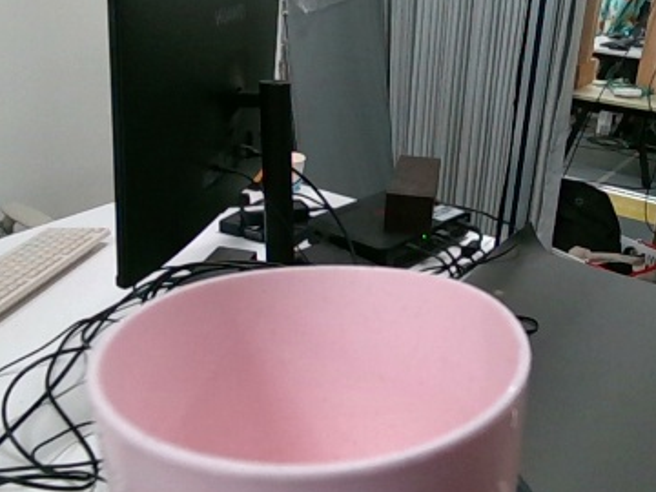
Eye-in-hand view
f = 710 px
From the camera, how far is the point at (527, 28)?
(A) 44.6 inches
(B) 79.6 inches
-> (A) 44.6 inches
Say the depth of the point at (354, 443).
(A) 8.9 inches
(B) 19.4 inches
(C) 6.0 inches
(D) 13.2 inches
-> (C) 6.0 inches
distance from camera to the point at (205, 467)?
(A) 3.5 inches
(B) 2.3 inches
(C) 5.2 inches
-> (A) 3.5 inches
